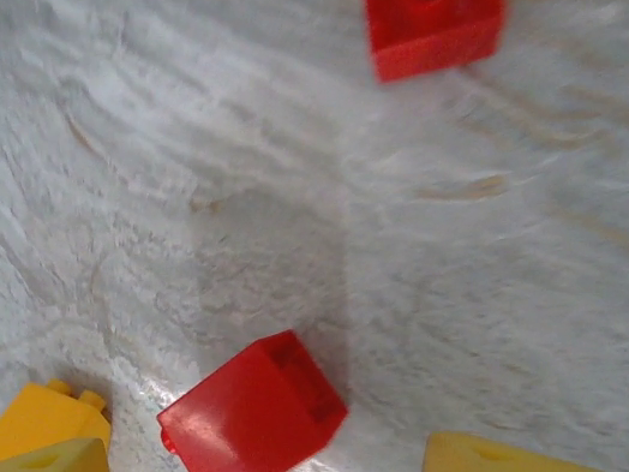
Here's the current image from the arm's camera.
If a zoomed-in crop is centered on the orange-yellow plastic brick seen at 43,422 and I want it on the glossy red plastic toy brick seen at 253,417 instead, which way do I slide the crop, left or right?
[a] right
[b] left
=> [a] right
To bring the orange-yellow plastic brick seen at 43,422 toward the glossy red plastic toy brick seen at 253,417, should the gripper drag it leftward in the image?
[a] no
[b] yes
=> [a] no
